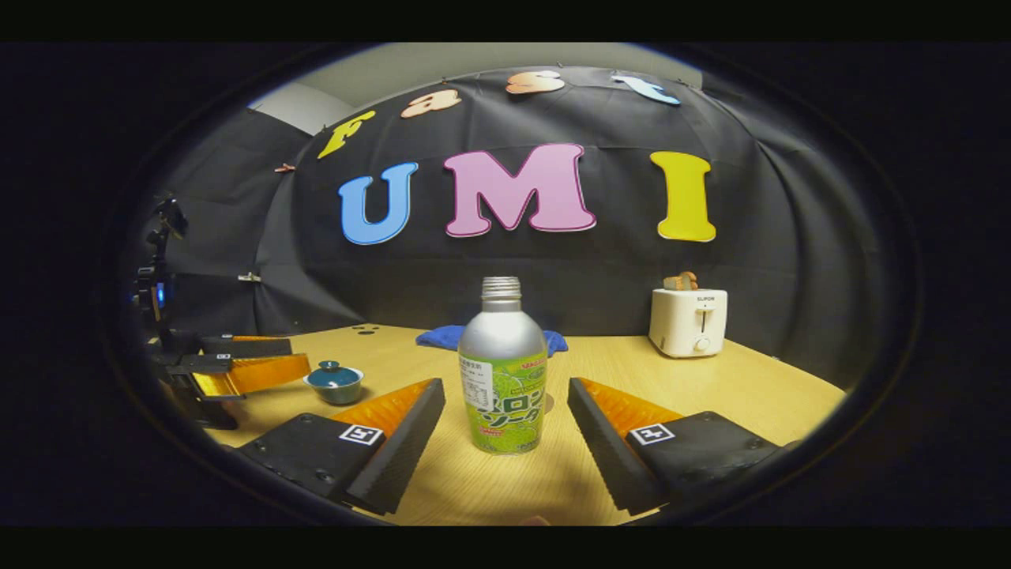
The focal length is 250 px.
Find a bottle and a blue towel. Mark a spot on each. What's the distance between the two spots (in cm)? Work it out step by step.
Bottle: at (503, 346), depth ≈ 17.8 cm
Blue towel: at (444, 337), depth ≈ 61.4 cm
Offset across the image ≈ 17.8 cm
Depth offset = 61.4 - 17.8 = 43.6 cm
Straight-line distance = √(offset across the image² + depth offset²) = √(17.8² + 43.6²) = 47.1 cm
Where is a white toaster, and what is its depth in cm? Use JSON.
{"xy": [689, 310], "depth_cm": 38.3}
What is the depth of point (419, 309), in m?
0.718
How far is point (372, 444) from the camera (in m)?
0.069
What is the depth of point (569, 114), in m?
0.515
